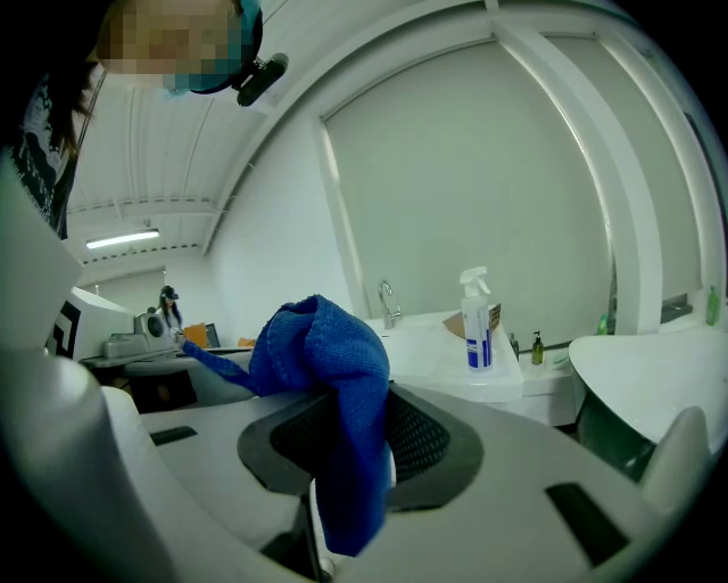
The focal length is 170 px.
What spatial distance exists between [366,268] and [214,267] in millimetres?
3476

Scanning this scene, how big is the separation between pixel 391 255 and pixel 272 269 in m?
1.170

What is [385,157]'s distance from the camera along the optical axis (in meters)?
0.906

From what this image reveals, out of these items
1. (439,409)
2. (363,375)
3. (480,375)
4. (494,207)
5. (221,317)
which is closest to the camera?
(439,409)

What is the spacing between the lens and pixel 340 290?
1.105 metres

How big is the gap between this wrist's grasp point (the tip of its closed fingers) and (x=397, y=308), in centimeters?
82.9

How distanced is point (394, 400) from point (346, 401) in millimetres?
27

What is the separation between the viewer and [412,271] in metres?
0.986

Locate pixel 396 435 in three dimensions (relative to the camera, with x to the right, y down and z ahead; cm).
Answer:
(1.8, 8.0, 8.1)

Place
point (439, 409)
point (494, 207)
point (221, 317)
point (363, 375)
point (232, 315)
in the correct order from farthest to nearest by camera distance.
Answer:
point (221, 317) > point (232, 315) > point (494, 207) > point (363, 375) > point (439, 409)

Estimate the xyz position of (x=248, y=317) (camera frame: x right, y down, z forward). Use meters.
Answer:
(-1.618, 0.295, 2.104)

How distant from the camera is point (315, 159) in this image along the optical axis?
40.34 inches

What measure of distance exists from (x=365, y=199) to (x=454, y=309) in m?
0.876

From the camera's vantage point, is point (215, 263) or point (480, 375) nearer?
point (480, 375)

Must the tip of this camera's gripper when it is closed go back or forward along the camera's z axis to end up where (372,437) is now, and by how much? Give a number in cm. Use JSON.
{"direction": "back", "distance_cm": 2.3}

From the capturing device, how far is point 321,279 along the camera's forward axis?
1.185 metres

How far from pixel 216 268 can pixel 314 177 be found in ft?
9.821

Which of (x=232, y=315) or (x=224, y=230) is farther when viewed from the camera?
(x=232, y=315)

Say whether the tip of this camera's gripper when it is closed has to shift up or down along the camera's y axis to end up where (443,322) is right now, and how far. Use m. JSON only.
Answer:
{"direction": "down", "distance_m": 0.061}

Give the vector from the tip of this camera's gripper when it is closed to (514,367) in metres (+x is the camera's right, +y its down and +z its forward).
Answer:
(0.329, 0.101, 0.176)

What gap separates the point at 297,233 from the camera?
1244mm

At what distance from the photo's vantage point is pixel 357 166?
1.014 metres

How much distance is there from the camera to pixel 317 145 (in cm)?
102.3

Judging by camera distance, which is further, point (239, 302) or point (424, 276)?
point (239, 302)

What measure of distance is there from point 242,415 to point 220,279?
3.728 metres

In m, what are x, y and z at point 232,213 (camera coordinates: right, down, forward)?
(-1.874, -1.167, 1.932)

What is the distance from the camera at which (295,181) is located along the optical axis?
1.169 metres
